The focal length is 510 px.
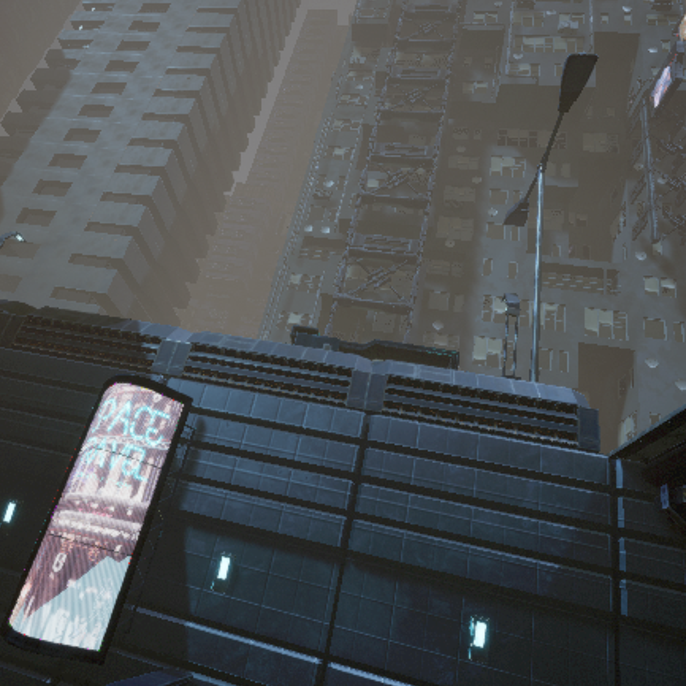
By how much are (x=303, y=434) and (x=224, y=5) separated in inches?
2002

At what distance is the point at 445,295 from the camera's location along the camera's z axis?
3291 cm

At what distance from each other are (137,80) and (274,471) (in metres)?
44.3

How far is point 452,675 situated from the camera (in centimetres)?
1103

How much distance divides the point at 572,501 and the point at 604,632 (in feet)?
9.15

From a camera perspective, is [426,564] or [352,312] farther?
[352,312]

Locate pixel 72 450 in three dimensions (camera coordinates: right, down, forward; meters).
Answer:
(-7.63, 3.04, 13.28)

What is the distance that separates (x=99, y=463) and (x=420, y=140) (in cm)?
3236

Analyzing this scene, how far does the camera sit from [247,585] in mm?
11831

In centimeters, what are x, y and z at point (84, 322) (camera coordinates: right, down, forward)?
(-858, -67, 1589)

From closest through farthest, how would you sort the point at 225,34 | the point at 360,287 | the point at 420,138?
the point at 360,287, the point at 420,138, the point at 225,34

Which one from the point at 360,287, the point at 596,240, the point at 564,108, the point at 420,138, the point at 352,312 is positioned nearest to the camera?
the point at 564,108

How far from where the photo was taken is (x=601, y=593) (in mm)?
11707

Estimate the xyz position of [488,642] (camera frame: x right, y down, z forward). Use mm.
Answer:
(3151, 6639, 11358)

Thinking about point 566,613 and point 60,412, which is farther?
point 60,412

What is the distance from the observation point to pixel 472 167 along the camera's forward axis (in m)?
38.2

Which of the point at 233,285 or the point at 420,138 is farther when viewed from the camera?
the point at 233,285

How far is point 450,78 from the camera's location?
41.0m

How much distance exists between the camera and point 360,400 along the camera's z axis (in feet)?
47.0

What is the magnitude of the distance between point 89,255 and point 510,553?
33.7 meters

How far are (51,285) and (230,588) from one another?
29758mm

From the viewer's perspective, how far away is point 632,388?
99.2 feet

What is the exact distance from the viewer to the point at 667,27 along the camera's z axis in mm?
39781
